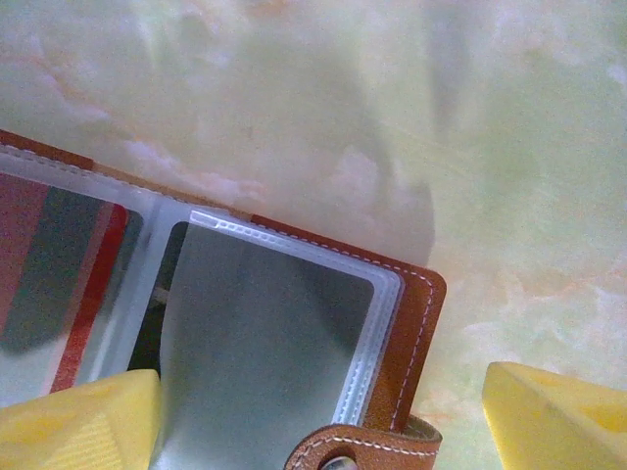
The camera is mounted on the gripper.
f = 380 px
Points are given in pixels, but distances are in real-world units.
- Measure the straight-line distance from the spot at pixel (x=484, y=93) to the spot at pixel (x=578, y=136). Answer in a sentence.
- The vector from the spot at pixel (x=484, y=93) to the spot at pixel (x=578, y=136) has a length of 0.032 meters.
- Measure the straight-line distance from the spot at pixel (x=343, y=67) to the spot at pixel (x=109, y=221). Answer in a sentence.
- The vector from the spot at pixel (x=343, y=67) to the spot at pixel (x=109, y=221) has a length of 0.076 meters.
- Measure the straight-line distance from the spot at pixel (x=69, y=70) to the spot at pixel (x=59, y=110). Answer in a sentence.
- The vector from the spot at pixel (x=69, y=70) to the spot at pixel (x=59, y=110) has a length of 0.012 meters.
